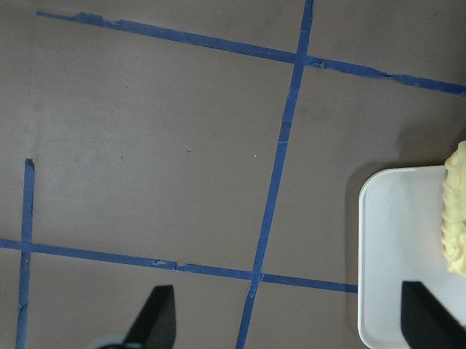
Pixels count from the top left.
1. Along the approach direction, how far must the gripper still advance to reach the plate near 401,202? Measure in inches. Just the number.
9.5
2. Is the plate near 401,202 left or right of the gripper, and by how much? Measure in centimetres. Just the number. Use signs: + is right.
14.2
